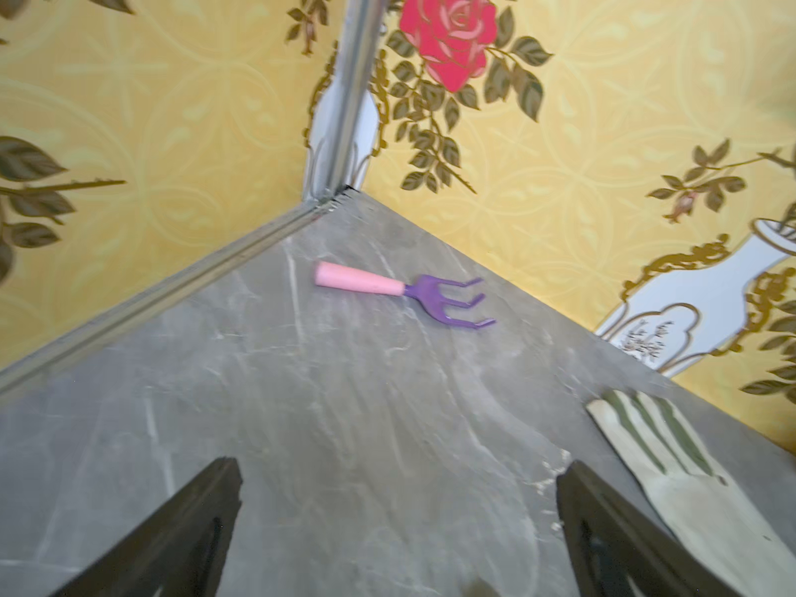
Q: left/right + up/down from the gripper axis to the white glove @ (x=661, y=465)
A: right 0.272 metres, then down 0.211 metres
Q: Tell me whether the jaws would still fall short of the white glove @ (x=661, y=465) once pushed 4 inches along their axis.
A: yes
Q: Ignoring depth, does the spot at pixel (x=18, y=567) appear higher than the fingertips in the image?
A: no
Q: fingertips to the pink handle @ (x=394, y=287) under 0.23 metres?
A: no
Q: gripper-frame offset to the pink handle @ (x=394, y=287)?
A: right 0.004 metres, then down 0.083 metres, then forward 0.281 metres
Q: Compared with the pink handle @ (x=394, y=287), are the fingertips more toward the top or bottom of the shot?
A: bottom
